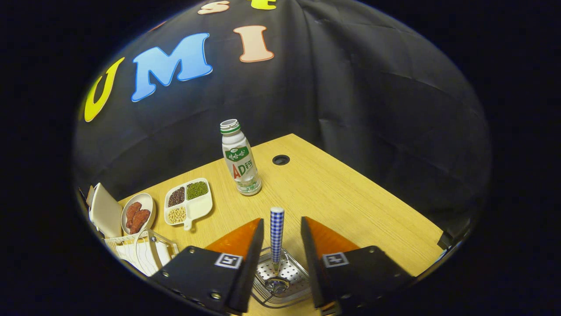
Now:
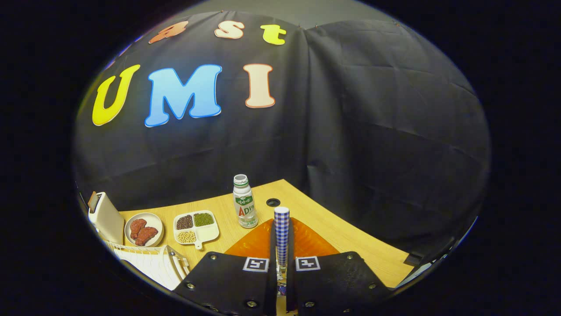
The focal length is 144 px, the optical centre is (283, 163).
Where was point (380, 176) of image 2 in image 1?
[403, 133]
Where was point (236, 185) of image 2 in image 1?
[223, 133]
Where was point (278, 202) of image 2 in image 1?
[287, 160]
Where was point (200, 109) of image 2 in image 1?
[188, 72]
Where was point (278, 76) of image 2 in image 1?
[273, 34]
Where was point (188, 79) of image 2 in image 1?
[173, 50]
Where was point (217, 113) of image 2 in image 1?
[209, 72]
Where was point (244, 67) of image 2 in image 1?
[235, 30]
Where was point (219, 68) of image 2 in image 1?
[206, 34]
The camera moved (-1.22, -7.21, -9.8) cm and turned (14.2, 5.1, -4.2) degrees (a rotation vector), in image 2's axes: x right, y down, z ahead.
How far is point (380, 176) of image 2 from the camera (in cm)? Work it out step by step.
Match in image 1: (403, 133)
Lens distortion: too large to triangulate
Depth by eye ≈ 61.7 cm
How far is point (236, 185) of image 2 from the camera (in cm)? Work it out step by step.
Match in image 1: (223, 133)
Lens distortion: too large to triangulate
Depth by eye ≈ 34.5 cm
